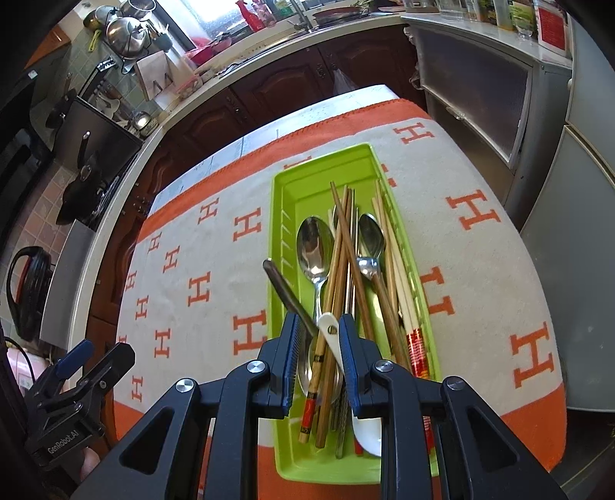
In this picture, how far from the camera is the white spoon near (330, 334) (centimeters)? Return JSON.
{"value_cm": 17.1}
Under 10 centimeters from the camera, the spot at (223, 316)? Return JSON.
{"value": false}
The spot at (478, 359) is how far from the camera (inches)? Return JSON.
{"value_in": 5.7}
